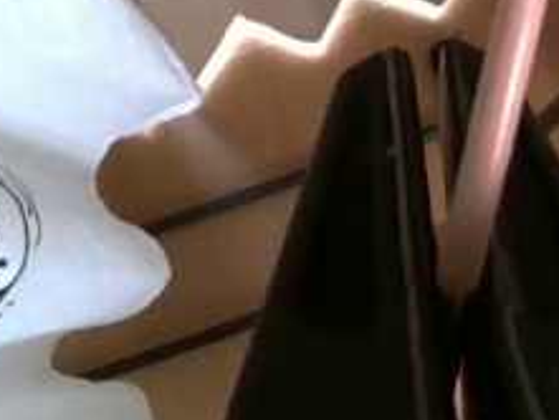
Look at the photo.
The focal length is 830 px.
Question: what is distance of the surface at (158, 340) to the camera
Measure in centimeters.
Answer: About 115.0 cm.

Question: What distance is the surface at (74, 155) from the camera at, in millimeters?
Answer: About 727 mm.

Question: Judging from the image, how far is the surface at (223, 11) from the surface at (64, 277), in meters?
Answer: About 0.581 m.

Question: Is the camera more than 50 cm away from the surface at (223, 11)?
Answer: Yes.

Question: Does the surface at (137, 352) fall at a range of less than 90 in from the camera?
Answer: Yes.

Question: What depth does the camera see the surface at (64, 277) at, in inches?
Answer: About 23.5 in.

